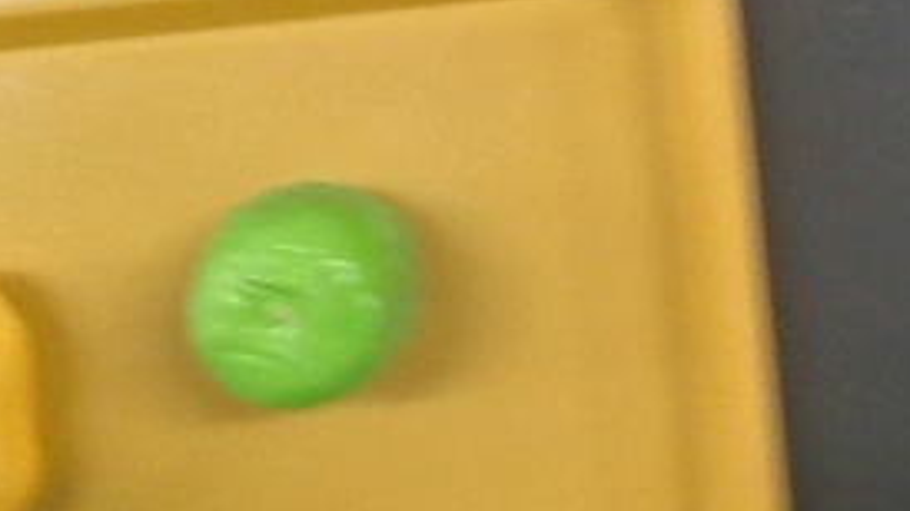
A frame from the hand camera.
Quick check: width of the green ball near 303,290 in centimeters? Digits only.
7.2

